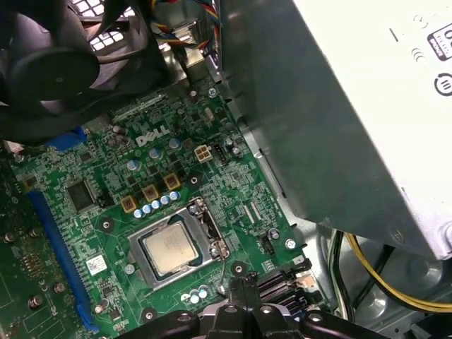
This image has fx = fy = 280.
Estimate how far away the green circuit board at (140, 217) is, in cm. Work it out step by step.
Actual span ≈ 15.9 cm
Endpoints: (70, 253), (255, 159)
Span in the image = √((255 - 70)² + (253 - 159)²) = 208 px
Distance = focal length · actual span / span in the image = 280 · 15.9 / 208 = 21.4 cm
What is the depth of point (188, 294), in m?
0.209
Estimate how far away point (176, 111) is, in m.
0.211
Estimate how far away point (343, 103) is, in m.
0.081
